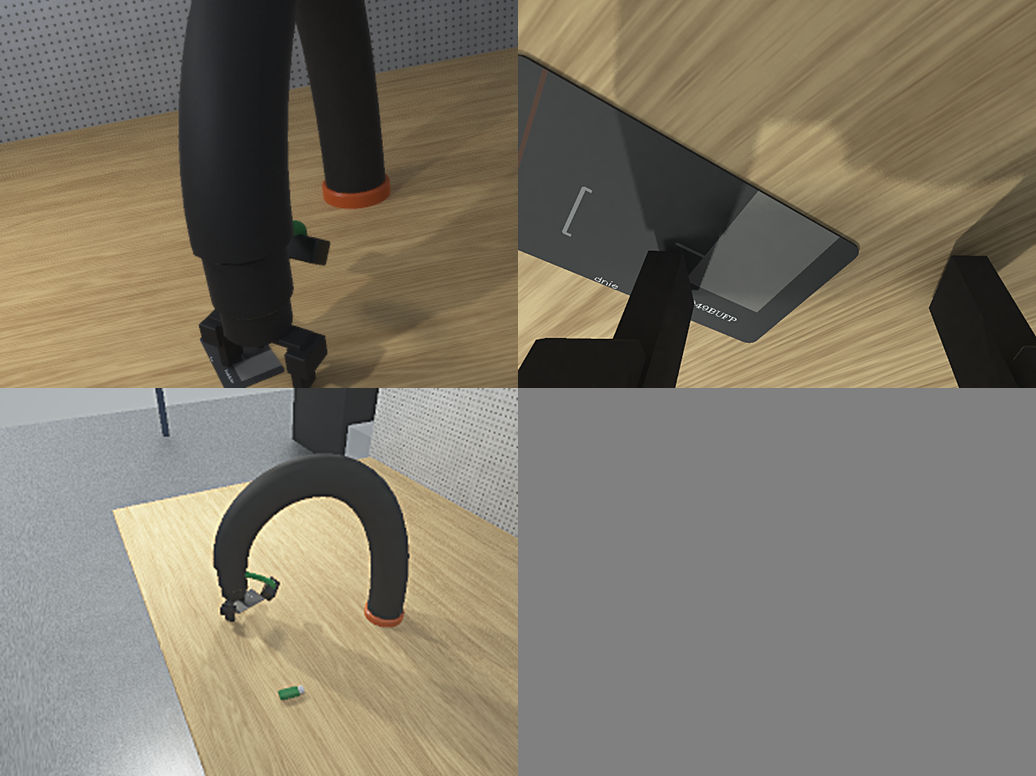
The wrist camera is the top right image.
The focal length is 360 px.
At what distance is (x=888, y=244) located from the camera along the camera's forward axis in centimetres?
9.1

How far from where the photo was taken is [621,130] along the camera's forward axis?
0.243 ft

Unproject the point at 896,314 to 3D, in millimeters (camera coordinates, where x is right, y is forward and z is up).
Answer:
(36, 108, -36)

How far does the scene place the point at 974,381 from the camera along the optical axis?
0.258 feet

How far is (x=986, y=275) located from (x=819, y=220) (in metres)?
0.04

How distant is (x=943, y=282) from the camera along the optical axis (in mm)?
93

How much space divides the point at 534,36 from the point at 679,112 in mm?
28

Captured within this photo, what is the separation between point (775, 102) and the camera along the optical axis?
0.07 m

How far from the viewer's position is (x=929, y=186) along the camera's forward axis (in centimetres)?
8.1

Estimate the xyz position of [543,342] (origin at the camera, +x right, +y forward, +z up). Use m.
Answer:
(-0.042, 0.064, -0.026)

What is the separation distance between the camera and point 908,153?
0.08 meters

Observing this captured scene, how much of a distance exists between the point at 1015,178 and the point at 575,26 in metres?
0.09

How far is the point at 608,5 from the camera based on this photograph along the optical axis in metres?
0.06

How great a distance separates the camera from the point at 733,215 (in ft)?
0.28

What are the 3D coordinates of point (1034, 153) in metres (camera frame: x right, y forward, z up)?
(0.054, 0.075, 0.008)
